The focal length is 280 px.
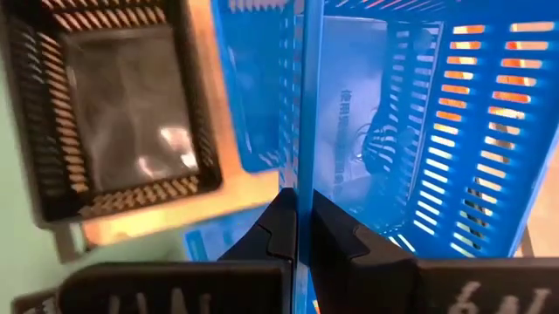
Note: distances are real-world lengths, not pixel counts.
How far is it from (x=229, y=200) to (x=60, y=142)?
0.431 ft

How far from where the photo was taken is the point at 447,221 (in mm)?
208

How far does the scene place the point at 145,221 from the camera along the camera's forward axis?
22.8 cm

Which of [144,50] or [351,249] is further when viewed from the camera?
[144,50]

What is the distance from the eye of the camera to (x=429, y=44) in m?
0.208

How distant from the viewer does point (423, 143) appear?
0.734ft

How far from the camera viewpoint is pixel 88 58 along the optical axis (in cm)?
22.5

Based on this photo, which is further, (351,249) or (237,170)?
(237,170)

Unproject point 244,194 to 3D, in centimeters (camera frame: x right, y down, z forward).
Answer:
(-2.9, 3.3, 24.6)

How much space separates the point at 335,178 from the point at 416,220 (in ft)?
0.254

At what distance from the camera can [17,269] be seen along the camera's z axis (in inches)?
13.03

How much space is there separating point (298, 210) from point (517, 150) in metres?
0.155

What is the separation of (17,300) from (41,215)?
21.6 cm

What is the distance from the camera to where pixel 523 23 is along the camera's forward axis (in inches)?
6.26

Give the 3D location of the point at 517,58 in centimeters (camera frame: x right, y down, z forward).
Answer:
(13.8, -5.7, 16.3)

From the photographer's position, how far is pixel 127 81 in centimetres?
23.0

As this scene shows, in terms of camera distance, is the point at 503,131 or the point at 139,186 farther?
the point at 139,186
